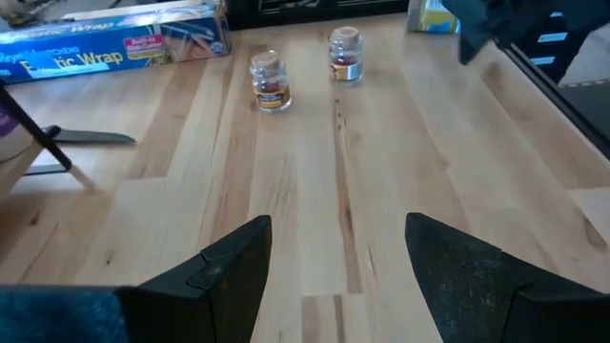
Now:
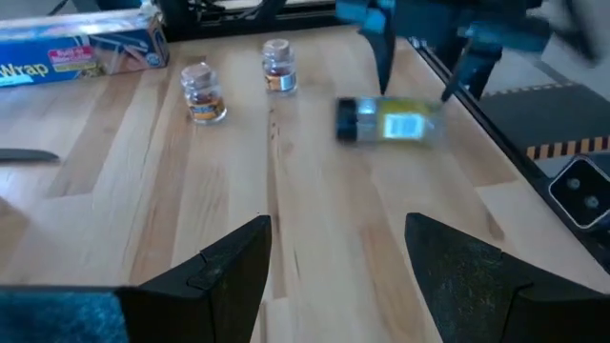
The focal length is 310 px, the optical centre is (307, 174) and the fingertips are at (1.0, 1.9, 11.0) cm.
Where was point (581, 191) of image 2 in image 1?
out of view
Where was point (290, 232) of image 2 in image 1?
[362, 228]
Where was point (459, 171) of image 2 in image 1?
[548, 171]
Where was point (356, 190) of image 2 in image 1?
[431, 187]
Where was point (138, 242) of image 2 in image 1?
[211, 228]
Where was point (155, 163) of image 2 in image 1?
[224, 150]
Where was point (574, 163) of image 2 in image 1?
out of view
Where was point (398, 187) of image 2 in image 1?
[478, 186]
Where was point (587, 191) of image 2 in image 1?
out of view
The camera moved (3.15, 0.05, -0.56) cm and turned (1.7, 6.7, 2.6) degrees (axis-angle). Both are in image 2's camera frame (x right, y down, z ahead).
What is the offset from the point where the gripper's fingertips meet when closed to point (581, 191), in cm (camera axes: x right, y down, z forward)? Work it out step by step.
In image 1: out of view, so can't triangulate
Depth ≈ 22.8 cm
Right of the camera ≈ 20.5 cm
Down from the camera ≈ 1.3 cm
From the fingertips = (right, down, depth) − fingertips = (20.5, 1.3, 22.8) − (1.0, 1.9, 11.0) = (19.5, -0.6, 11.8) cm
If I closed now, would that point be between the fingertips? no
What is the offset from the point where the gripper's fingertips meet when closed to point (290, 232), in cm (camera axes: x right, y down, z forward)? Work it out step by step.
In image 1: (362, 228)
Lens distortion: small
With the camera's turn undone = (362, 228) rotated by (-1.7, -6.7, -2.6) degrees = (328, 235)
Shift in x = 328 − 290 = 38 px
Pixels from centre = 328 − 307 = 21 px
Depth = (focal length × move right − pixels from centre × move ahead) ÷ shift = (310 × 3.15 − 21 × (-0.56)) ÷ 38 = (976.5 − (-11.76)) ÷ 38 = 988.26 ÷ 38 = 26.0 cm
Right of the camera = (x − centre x) × depth ÷ focal length = (290 − 307) × 26.0 ÷ 310 = -1.4 cm
Down from the camera = (y − centre y) × depth ÷ focal length = (232 − 174) × 26.0 ÷ 310 = 4.9 cm
From the fingertips = (right, down, depth) − fingertips = (-1.4, 4.9, 26.0) − (1.0, 1.9, 11.0) = (-2.4, 3.0, 15.0) cm
If I closed now, would that point be between the fingertips? no
